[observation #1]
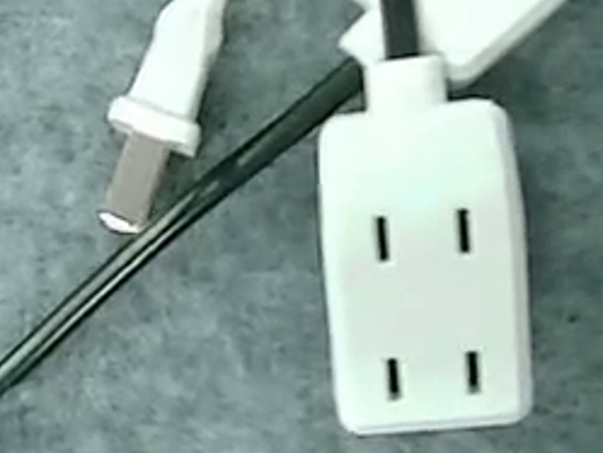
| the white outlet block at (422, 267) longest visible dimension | 2.2 inches |
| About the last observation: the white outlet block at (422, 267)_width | 1.1 inches |
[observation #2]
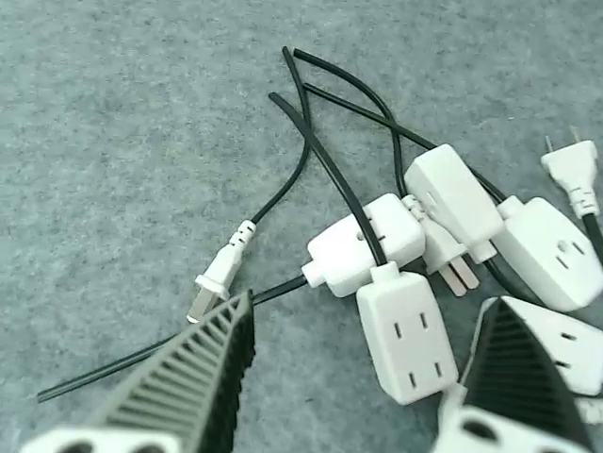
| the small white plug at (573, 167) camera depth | 7.5 inches |
